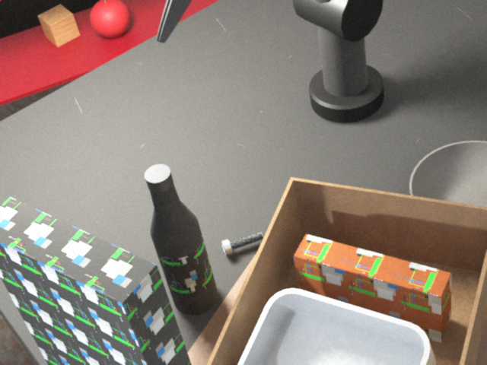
Find the true width of the bottle at (179, 245). Answer in a sentence.

The true width of the bottle at (179, 245) is 5.8 centimeters.

Let me know the depth of the bottle at (179, 245). Answer in a sentence.

The depth of the bottle at (179, 245) is 107.3 centimeters.

How far are the bolt at (240, 243) and the bottle at (179, 245) from each other? Answer in a sentence.

From the bolt at (240, 243) to the bottle at (179, 245) it is 16.5 centimeters.

